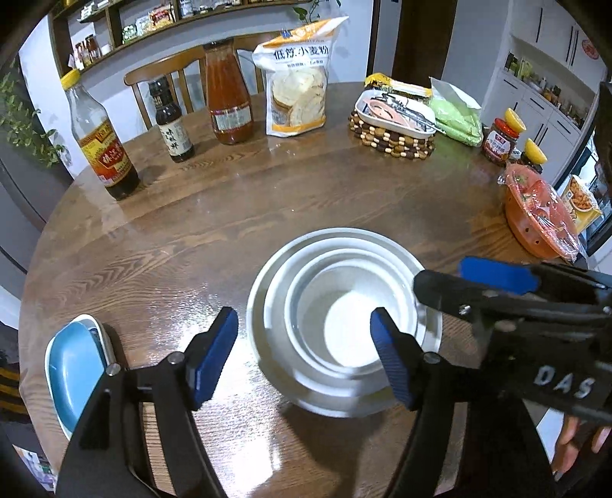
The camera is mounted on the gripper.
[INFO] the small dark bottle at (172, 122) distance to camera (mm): 279
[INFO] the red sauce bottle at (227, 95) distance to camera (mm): 282
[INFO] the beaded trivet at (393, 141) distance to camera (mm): 333
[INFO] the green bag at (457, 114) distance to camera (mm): 349
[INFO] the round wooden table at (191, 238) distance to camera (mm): 258
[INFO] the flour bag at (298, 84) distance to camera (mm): 294
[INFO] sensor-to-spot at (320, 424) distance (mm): 158
